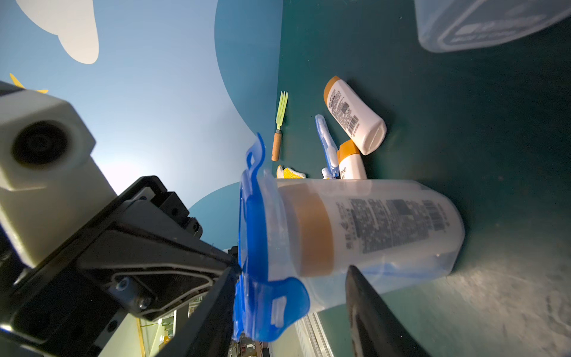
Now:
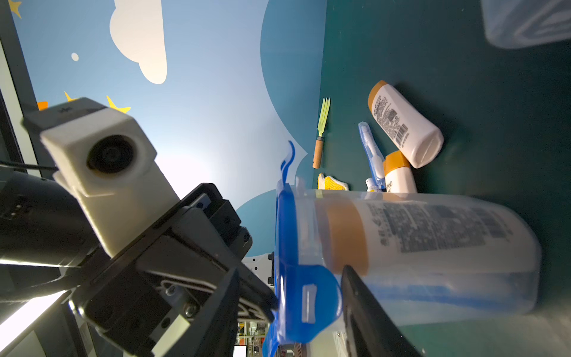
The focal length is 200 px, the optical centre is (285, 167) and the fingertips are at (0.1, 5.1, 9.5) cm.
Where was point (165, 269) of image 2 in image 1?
[116, 261]
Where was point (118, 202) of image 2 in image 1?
[47, 197]
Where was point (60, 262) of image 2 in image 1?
out of view
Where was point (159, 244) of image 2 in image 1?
[103, 239]
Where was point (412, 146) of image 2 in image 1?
[361, 135]
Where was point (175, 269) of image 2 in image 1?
[129, 258]
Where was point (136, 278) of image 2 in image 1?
[76, 279]
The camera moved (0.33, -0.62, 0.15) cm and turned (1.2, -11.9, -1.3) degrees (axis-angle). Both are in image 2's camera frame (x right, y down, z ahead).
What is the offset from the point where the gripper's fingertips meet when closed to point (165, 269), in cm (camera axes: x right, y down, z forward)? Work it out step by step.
In image 1: (116, 261)
Lens distortion: small, but non-square pixels can throw off triangulation
Estimated depth ≈ 11.1 cm
Right of the camera ≈ -6.7 cm
Down from the camera ≈ 5.3 cm
From the fingertips = (right, down, depth) - fingertips = (-6.7, 5.3, 11.1) - (0.1, 5.1, 9.5) = (-6.8, 0.2, 1.6) cm
Between the fingers? no
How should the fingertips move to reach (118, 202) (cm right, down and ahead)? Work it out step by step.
In image 1: (47, 197)
Lens distortion: small, but non-square pixels can throw off triangulation
Estimated depth ≈ 12.1 cm
Right of the camera ≈ -10.2 cm
Down from the camera ≈ 2.0 cm
From the fingertips = (right, down, depth) - fingertips = (-10.2, 2.0, 12.1) - (0.1, 5.1, 9.5) = (-10.3, -3.1, 2.6) cm
Between the fingers? no
